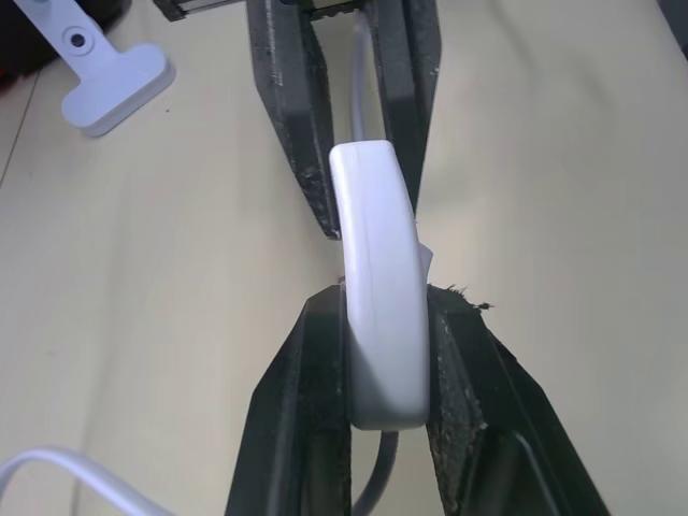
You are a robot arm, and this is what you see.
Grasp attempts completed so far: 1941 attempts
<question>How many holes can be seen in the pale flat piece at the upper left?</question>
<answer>There is one hole in it.</answer>
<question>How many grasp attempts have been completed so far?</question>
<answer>So far, 1941 attempts have been completed.</answer>
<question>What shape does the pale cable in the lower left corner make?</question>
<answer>It makes a curved arch.</answer>
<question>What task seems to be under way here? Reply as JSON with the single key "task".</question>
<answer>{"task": "gripping a white piece attached to a cord"}</answer>
<question>In this picture, how far from the camera is the switch seen at (x=378, y=311)?</question>
<answer>Around 2.9 inches.</answer>
